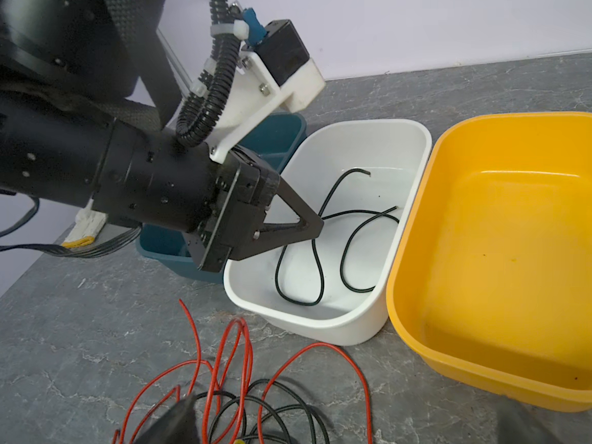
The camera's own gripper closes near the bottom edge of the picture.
**Question:** Along the tool's pointing axis, how far past the tip is the yellow bin at [526, 305]?
Options: 23.0 cm | 32.9 cm | 11.2 cm | 16.1 cm
**Answer:** 16.1 cm

**Question:** Find the left/right offset of the yellow bin at [526, 305] relative to the tips of the gripper.
Options: 15.1 cm to the right | 15.1 cm to the left
**Answer:** 15.1 cm to the right

**Question:** Estimate the straight-line distance from the gripper tips to the white bin at [386, 147].
Options: 62.5 cm | 35.6 cm
**Answer:** 35.6 cm

